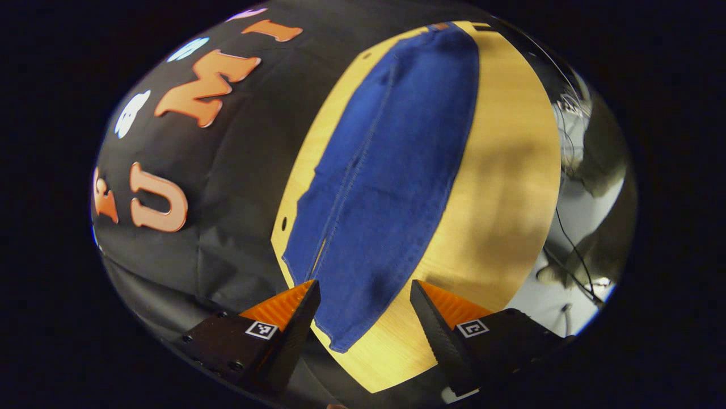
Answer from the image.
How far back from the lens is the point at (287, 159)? It's 71.2cm away.
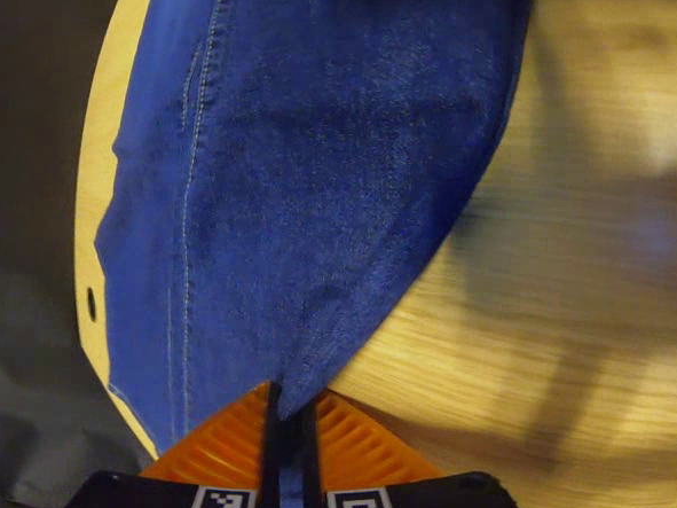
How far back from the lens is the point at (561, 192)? It's 8.5cm away.
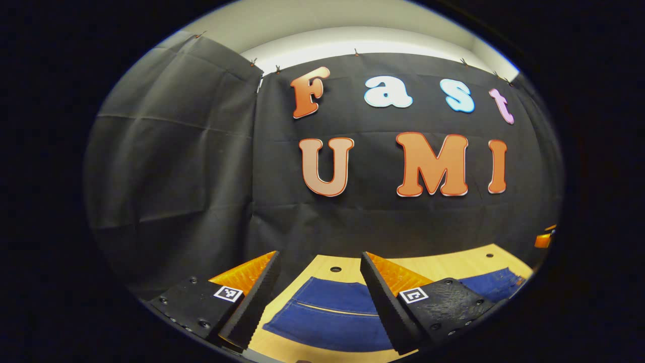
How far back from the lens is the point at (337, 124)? It's 75.4cm away.
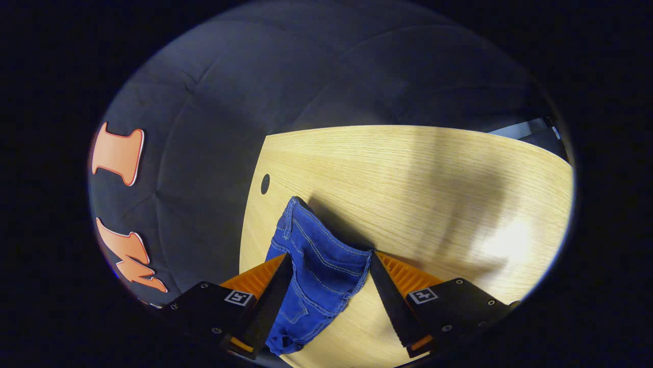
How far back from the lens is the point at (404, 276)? It's 8.8cm away.
